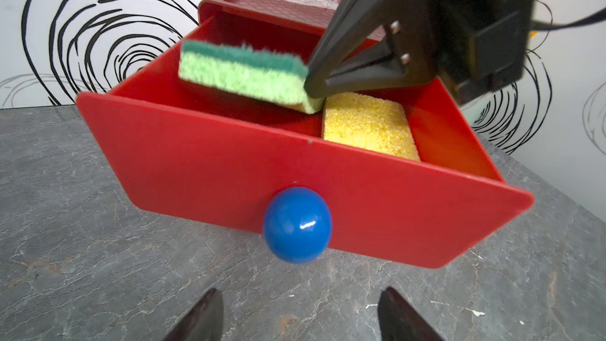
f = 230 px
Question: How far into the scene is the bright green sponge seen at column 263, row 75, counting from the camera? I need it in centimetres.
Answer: About 13.2 cm.

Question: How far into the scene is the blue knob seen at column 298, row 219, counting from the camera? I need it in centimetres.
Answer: About 9.2 cm.

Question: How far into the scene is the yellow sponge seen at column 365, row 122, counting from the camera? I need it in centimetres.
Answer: About 18.3 cm.

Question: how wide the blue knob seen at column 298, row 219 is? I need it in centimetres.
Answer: About 2.8 cm.

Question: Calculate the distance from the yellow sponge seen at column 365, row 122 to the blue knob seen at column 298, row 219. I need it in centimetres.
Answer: About 11.7 cm.

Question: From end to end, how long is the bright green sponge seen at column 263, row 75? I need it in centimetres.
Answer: About 7.3 cm.

